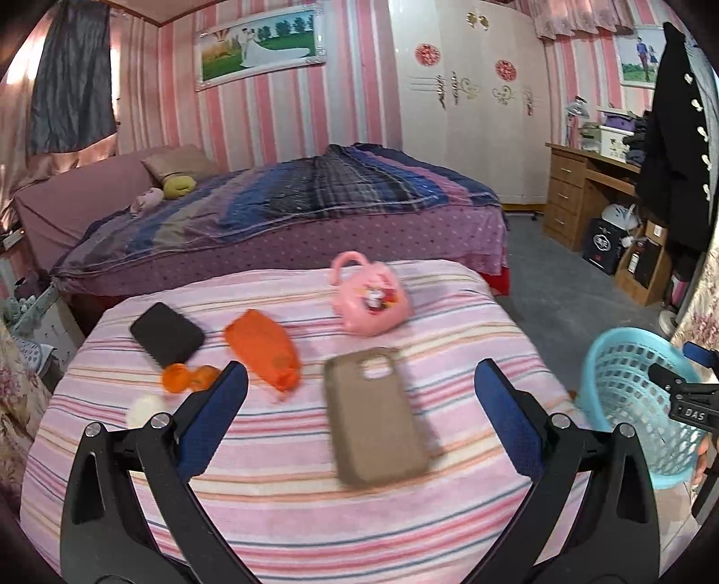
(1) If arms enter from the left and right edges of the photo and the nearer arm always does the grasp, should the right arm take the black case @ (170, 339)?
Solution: no
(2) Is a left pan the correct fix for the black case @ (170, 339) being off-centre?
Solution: yes
